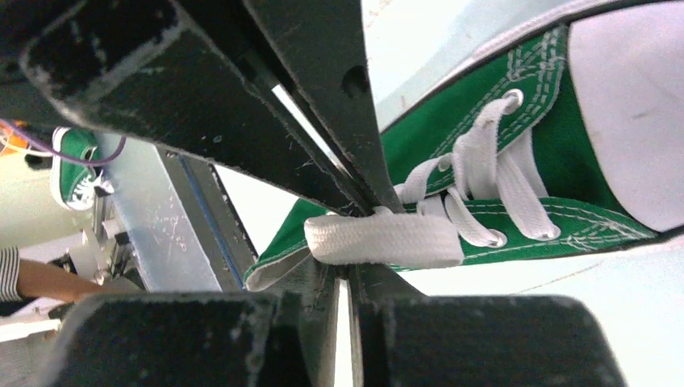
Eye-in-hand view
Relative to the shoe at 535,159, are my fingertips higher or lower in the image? lower
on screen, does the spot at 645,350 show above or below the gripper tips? below
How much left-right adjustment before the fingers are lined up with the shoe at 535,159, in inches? 2.6 in to the right
